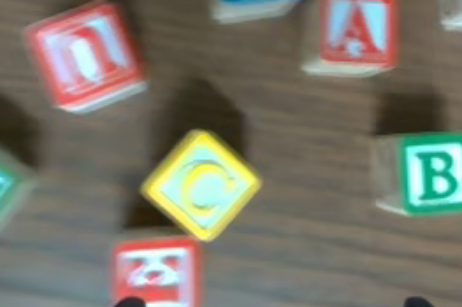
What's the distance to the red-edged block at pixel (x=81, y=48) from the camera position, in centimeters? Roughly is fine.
20
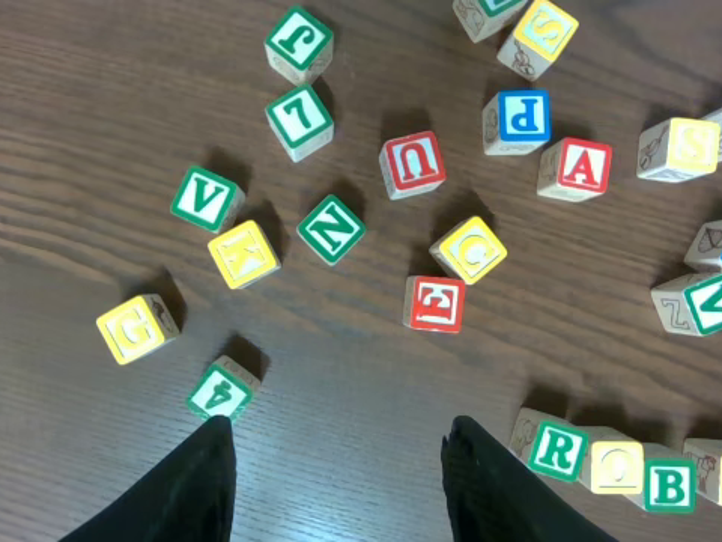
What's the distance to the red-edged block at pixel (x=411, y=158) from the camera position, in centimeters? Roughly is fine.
28
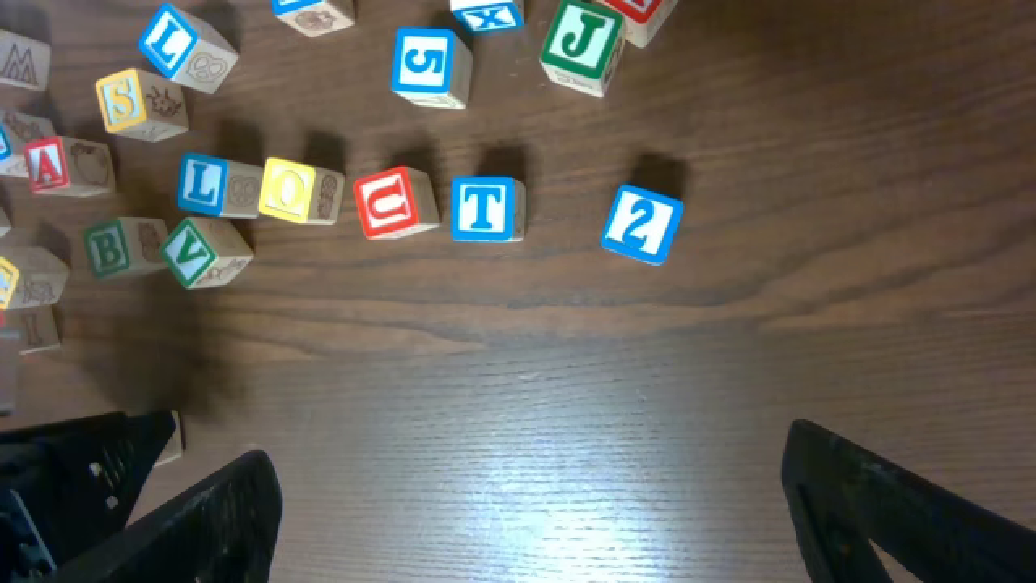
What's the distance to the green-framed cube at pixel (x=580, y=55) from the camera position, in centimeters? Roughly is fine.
23
